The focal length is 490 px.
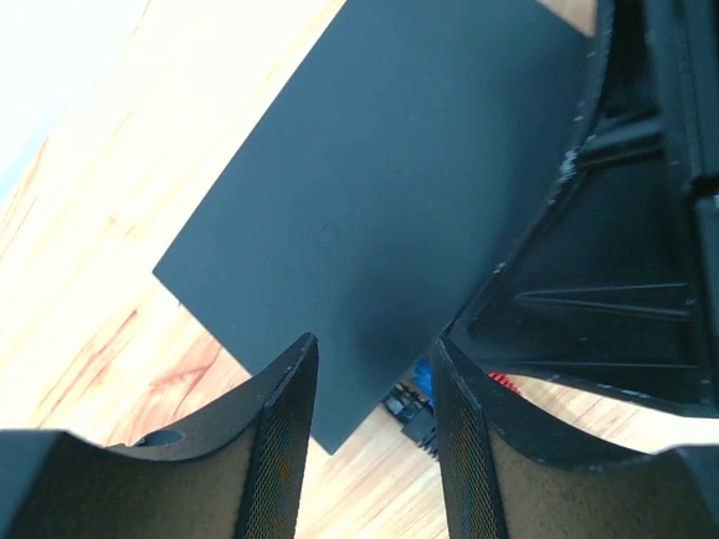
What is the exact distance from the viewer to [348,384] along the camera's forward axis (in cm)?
16.7

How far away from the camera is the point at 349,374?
16.6cm

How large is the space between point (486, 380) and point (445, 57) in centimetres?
10.6

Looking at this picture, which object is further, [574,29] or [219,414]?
[574,29]

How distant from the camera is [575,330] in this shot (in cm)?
12.7

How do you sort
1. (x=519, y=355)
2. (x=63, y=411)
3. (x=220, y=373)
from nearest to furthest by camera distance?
1. (x=519, y=355)
2. (x=220, y=373)
3. (x=63, y=411)

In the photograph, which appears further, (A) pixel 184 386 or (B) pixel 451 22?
(A) pixel 184 386

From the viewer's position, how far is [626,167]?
10.4 cm

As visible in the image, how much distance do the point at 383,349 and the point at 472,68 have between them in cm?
9.5

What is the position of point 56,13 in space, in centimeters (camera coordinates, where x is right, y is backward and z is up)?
(-14.5, -23.9, 12.3)

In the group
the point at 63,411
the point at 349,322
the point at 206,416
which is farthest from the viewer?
the point at 63,411

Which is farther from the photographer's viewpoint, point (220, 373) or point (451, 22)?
point (220, 373)

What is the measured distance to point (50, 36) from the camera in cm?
24.0

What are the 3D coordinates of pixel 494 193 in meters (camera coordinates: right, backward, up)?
(0.043, -0.151, 0.024)

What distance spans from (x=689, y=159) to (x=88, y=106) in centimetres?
24.5

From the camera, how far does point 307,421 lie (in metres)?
0.126

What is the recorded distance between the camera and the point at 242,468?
6.6 centimetres

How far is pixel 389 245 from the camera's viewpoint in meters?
0.162

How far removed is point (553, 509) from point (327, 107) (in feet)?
0.483

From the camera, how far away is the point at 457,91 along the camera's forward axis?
0.507 feet

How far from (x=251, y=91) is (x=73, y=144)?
0.096 meters

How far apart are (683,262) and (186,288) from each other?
0.526 feet

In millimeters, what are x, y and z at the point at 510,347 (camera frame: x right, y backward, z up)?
(46, -144, -23)
